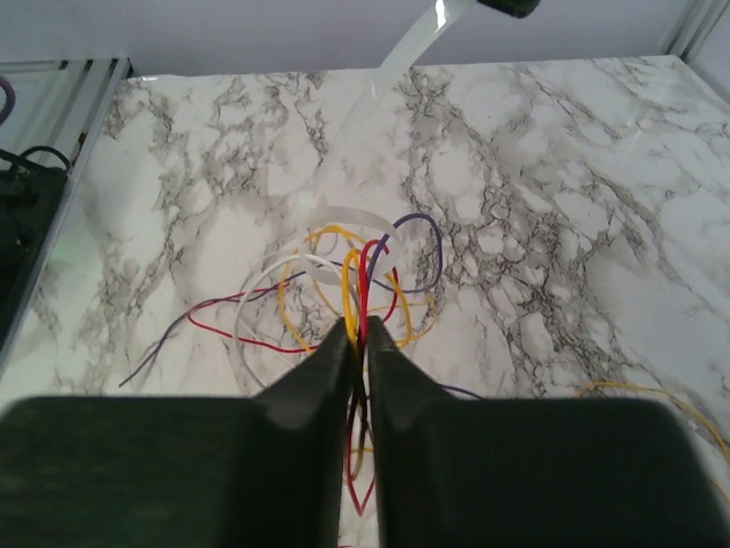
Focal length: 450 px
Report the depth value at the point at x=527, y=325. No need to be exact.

About 33 cm from the camera.

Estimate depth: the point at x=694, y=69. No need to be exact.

Roughly 59 cm from the viewpoint.

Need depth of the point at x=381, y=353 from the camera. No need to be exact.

The point at x=381, y=353 sits about 11 cm away.

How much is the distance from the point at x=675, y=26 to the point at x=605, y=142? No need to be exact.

About 28 cm apart.

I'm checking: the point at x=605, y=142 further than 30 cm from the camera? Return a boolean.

True

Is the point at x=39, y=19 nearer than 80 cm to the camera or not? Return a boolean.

True

